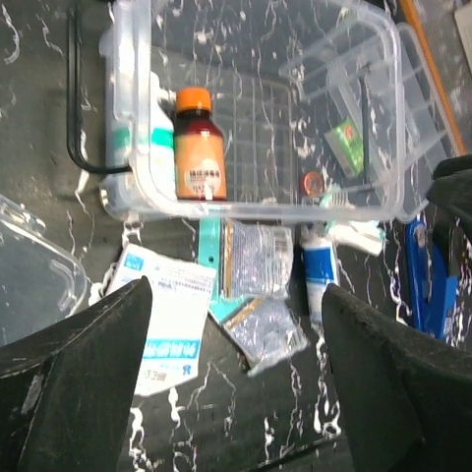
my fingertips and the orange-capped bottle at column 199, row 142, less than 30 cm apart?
yes
